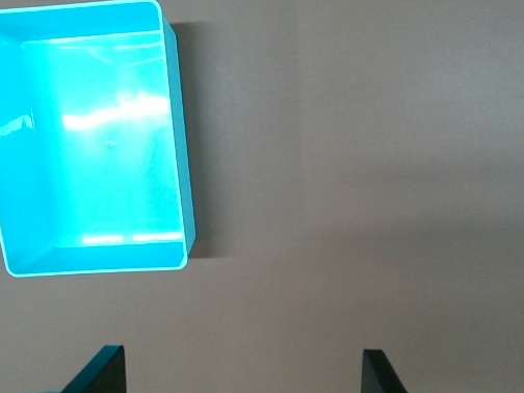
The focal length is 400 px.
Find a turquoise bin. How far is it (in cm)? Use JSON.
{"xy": [75, 82], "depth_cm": 56.6}
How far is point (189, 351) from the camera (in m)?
0.650
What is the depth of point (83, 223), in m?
0.609
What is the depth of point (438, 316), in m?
0.626
